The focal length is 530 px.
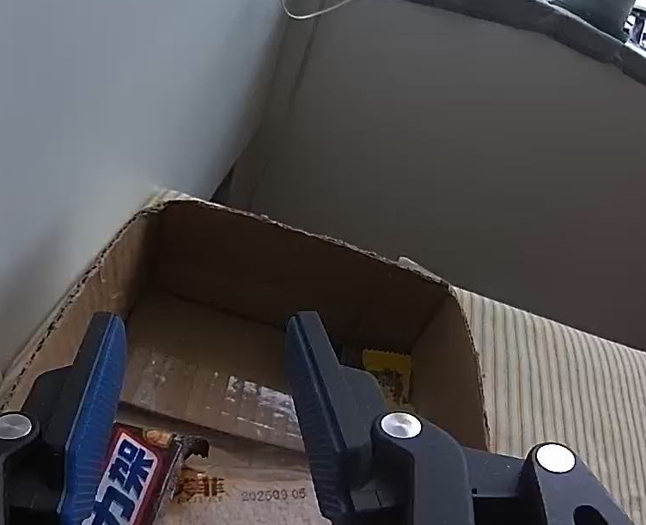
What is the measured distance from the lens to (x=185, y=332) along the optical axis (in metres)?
0.264

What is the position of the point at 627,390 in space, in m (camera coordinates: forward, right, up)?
(0.356, 0.241, -0.105)

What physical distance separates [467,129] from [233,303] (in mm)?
557

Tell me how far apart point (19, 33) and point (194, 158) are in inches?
12.72

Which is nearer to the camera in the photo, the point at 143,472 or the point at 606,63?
the point at 143,472

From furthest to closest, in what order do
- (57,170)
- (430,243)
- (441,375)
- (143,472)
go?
1. (430,243)
2. (441,375)
3. (57,170)
4. (143,472)

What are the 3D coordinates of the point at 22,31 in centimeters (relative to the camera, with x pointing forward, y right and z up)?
(14.0, -9.6, 7.5)

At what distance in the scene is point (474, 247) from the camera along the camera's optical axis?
833mm

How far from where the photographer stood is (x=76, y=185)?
23.4cm

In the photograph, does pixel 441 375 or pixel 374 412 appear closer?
pixel 374 412

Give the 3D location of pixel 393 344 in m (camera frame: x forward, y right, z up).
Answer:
(0.294, 0.040, -0.046)

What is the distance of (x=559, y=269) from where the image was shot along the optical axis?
0.834 metres

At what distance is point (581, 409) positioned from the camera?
0.326m

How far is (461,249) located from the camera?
33.05 inches

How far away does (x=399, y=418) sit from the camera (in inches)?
3.42

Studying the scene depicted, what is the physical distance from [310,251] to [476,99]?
538 millimetres

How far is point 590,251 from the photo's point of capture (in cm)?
80.8

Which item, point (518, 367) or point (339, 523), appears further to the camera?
point (518, 367)

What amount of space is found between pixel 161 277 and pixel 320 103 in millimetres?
533

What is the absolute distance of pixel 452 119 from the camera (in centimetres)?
72.5

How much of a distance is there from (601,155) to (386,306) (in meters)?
0.614

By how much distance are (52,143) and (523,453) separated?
29.8 cm

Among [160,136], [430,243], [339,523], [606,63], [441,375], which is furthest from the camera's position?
[430,243]
